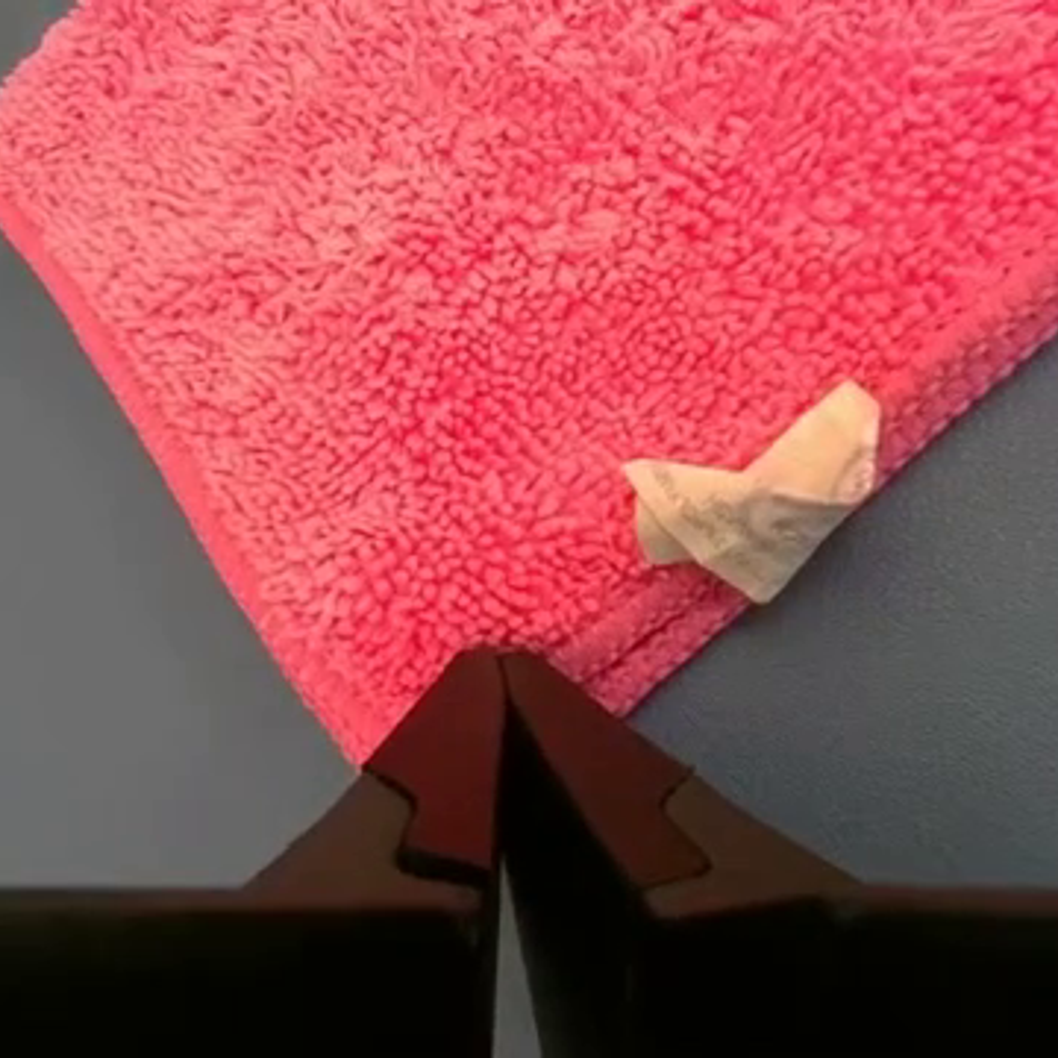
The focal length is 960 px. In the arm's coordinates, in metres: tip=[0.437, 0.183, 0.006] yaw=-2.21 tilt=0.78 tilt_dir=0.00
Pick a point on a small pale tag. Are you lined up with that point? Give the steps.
Small pale tag: pixel (745, 518)
Going straight down, the gripper lands at: (523, 701)
Gap right in the picture ≈ 0.028 m
Gap up in the picture ≈ 0.017 m
Picture right, in the arm's axes = (cos(yaw), sin(yaw)) = (cos(-2.21), sin(-2.21)) = (-0.597, -0.803)
Picture up, in the arm's axes = (-sin(yaw), cos(yaw)) = (0.803, -0.597)
Move = gap right · picture right + gap up · picture up = 0.028 · (-0.597, -0.803) + 0.017 · (0.803, -0.597) = (-0.003, -0.033) m
Goal = tip + move = (0.437, 0.183) + (-0.003, -0.033) = (0.434, 0.150) m
Length of the move = √((-0.003)² + (-0.033)²) = 0.033 m
Lined up (within 0.02 m)? 0.033 ≥ 0.02, so no
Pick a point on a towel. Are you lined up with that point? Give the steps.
Towel: pixel (465, 248)
Going straight down, the gripper lands at: (523, 701)
Gap right in the picture ≈ -0.002 m
Gap up in the picture ≈ 0.057 m
Picture right, in the arm's axes = (cos(yaw), sin(yaw)) = (cos(-2.21), sin(-2.21)) = (-0.597, -0.803)
Picture up, in the arm's axes = (-sin(yaw), cos(yaw)) = (0.803, -0.597)
Move = gap right · picture right + gap up · picture up = -0.002 · (-0.597, -0.803) + 0.057 · (0.803, -0.597) = (0.047, -0.032) m
Goal = tip + move = (0.437, 0.183) + (0.047, -0.032) = (0.484, 0.151) m
Length of the move = √(0.047² + (-0.032)²) = 0.057 m
Lined up (within 0.02 m)? 0.057 ≥ 0.02, so no
